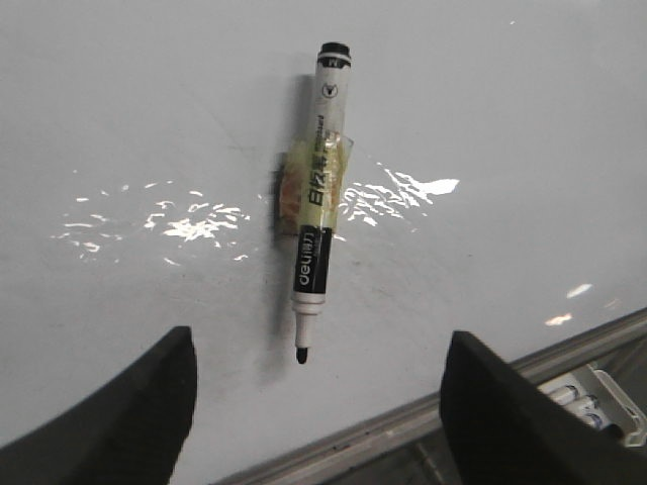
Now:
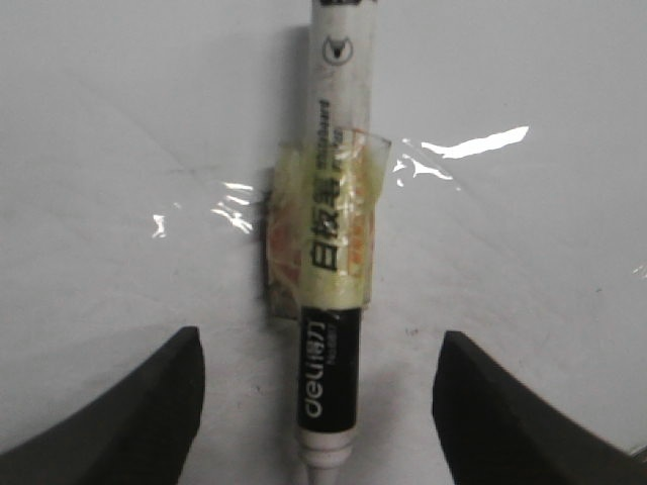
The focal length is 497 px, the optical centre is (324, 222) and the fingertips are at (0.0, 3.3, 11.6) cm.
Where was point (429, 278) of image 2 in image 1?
[367, 232]
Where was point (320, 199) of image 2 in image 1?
[315, 167]
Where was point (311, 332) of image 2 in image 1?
[306, 238]
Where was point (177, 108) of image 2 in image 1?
[236, 112]
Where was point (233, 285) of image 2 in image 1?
[256, 218]
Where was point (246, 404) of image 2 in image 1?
[258, 290]
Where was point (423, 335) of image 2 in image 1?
[362, 266]
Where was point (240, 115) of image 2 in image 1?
[269, 120]
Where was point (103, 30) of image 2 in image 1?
[200, 63]
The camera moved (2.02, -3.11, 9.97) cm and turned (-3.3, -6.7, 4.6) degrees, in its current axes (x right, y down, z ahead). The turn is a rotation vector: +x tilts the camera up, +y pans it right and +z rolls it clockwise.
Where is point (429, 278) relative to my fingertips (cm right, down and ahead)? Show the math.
Match in image 1: (367, 232)
Lens distortion: small
Without the rotation = (367, 232) rotated by (3.3, 6.7, -4.6) degrees = (426, 197)
Shift in y = 197 - 278 = -81 px
Pixels from centre = 197 - 222 = -25 px
Depth = (focal length * move down - pixels from centre * move ahead) / shift = (497 * (-3.11) - (-25) * 9.97) / (-81) = (-1545.67 - (-249.25)) / (-81) = -1296.42 / (-81) = 16.0 cm
Right of the camera = (x - centre x) * depth / focal length = (429 - 324) * 16.0 / 497 = 3.4 cm
Down from the camera = (y - centre y) * depth / focal length = (278 - 222) * 16.0 / 497 = 1.8 cm
Offset = (right, down, depth) - fingertips = (3.4, 1.8, 16.0) - (0.0, 3.3, 11.6) = (3.4, -1.5, 4.4) cm
Between the fingers? no
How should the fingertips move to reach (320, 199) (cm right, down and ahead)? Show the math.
Match in image 1: (315, 167)
Lens distortion: small
Without the rotation = (315, 167) rotated by (3.3, 6.7, -4.6) degrees = (368, 136)
Shift in y = 136 - 199 = -63 px
Pixels from centre = 136 - 222 = -86 px
Depth = (focal length * move down - pixels from centre * move ahead) / shift = (497 * (-3.11) - (-86) * 9.97) / (-63) = (-1545.67 - (-857.42)) / (-63) = -688.25 / (-63) = 10.9 cm
Right of the camera = (x - centre x) * depth / focal length = (320 - 324) * 10.9 / 497 = -0.1 cm
Down from the camera = (y - centre y) * depth / focal length = (199 - 222) * 10.9 / 497 = -0.5 cm
Offset = (right, down, depth) - fingertips = (-0.1, -0.5, 10.9) - (0.0, 3.3, 11.6) = (-0.1, -3.8, -0.7) cm
Between the fingers? no
